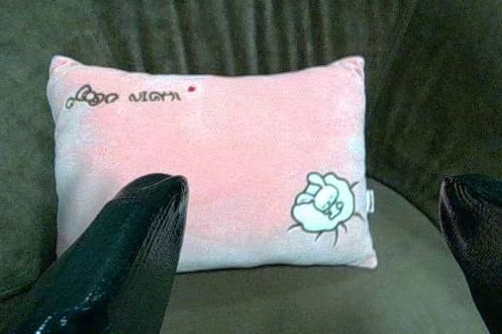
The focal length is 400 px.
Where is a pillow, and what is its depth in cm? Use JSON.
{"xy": [267, 148], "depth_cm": 48.0}
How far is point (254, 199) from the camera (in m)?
0.468
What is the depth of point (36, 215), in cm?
50.6
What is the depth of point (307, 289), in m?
0.491
